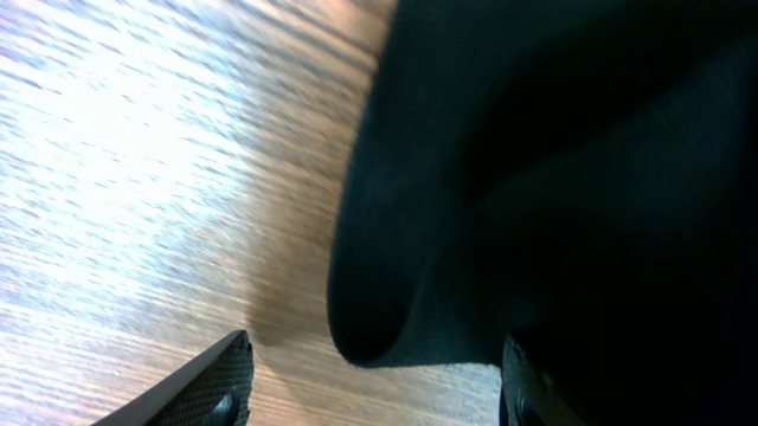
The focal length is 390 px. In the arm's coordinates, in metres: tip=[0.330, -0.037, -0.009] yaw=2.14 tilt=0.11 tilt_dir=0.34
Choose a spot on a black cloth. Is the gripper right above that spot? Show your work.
Black cloth: at (548, 223)
Going straight down, the gripper lands at: (376, 340)
Offset right in the image ≈ 0.035 m
Offset up in the image ≈ 0.036 m
Image right, in the arm's axes = (cos(yaw), sin(yaw)) = (cos(2.14), sin(2.14)) = (-0.539, 0.842)
Image up, in the arm's axes = (-sin(yaw), cos(yaw)) = (-0.842, -0.539)
Move = offset right * image right + offset up * image up = 0.035 * (-0.539, 0.842) + 0.036 * (-0.842, -0.539) = (-0.049, 0.010) m
New position = tip + move = (0.330, -0.037) + (-0.049, 0.010) = (0.281, -0.027) m
Length of the move = sqrt((-0.049)^2 + 0.010^2) = 0.050 m
Lined up (within 0.02 m)? 0.050 >= 0.02, so no
